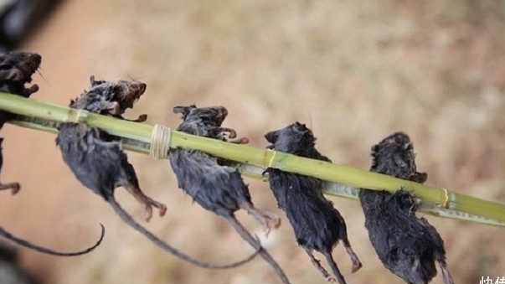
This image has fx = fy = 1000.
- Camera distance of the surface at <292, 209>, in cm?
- 74.8 cm
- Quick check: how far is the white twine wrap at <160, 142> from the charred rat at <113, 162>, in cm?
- 4.6 cm
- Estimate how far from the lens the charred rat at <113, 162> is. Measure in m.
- 0.693 m
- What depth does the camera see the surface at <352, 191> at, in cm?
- 79.5 cm
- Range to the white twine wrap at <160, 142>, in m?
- 0.726 m
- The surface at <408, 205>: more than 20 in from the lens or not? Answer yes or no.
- Yes
